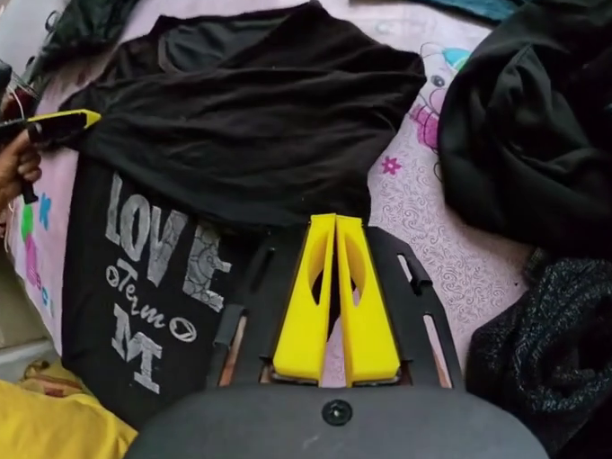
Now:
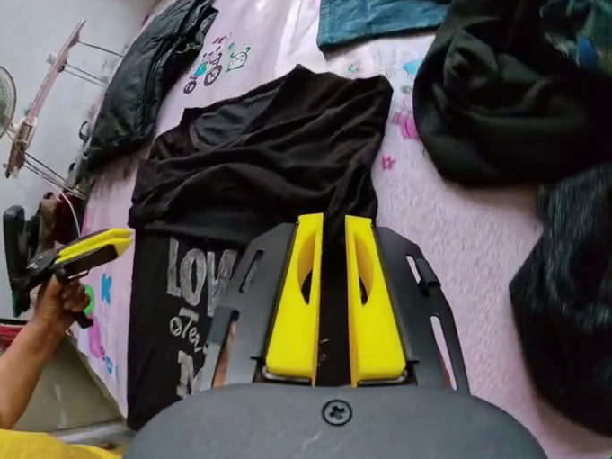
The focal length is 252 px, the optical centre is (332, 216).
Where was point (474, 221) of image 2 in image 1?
[461, 261]
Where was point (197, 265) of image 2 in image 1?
[140, 215]
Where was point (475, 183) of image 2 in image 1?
[477, 223]
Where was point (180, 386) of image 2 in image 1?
[115, 339]
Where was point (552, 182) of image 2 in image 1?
[550, 252]
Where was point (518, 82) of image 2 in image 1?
[565, 137]
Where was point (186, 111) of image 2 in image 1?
[161, 18]
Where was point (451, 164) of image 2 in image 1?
[460, 192]
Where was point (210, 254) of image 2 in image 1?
[156, 209]
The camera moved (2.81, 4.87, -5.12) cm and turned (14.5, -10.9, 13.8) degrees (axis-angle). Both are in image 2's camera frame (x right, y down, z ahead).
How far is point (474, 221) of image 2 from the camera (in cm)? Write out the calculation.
In image 1: (461, 261)
Lens distortion: too large to triangulate
Estimated depth ≈ 21.8 cm
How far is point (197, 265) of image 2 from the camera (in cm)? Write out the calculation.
In image 1: (140, 215)
Lens distortion: too large to triangulate
Estimated depth ≈ 34.6 cm
